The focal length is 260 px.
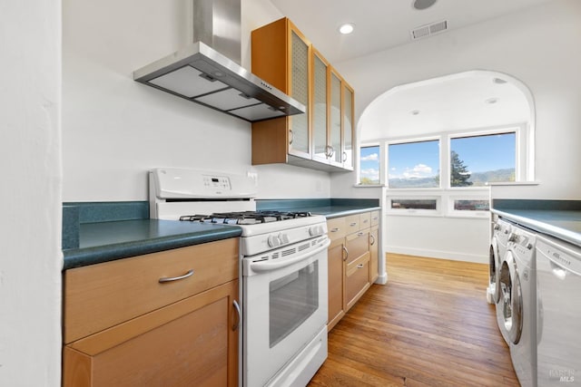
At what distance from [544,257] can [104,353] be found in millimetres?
1505

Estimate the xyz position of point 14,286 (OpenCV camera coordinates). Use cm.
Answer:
(-42, 14, 39)

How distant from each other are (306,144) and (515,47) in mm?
2168

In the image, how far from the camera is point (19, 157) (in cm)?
40

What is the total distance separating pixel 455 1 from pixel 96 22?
269 cm

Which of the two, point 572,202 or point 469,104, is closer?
point 572,202

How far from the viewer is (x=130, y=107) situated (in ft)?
4.27

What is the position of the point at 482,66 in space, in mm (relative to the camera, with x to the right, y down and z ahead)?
(1862, -1232, 2533)

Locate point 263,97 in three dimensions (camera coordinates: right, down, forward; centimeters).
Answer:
(-16, -58, 157)

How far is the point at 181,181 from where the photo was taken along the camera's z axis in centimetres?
143

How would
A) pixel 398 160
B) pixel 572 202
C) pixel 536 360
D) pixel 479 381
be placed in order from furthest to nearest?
pixel 398 160, pixel 572 202, pixel 479 381, pixel 536 360

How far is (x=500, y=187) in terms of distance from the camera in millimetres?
2432

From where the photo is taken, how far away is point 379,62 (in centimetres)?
304

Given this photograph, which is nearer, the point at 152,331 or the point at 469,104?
the point at 152,331

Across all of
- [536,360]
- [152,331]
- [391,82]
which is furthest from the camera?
[391,82]

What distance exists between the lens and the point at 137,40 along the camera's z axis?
1.33 meters

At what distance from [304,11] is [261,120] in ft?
4.05

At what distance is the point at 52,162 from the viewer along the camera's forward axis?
0.44 m

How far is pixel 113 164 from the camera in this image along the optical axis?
48.6 inches

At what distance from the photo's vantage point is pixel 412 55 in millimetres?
2875

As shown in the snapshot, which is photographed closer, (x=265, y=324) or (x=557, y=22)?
(x=265, y=324)

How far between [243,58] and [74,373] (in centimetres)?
204

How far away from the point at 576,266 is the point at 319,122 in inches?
75.3
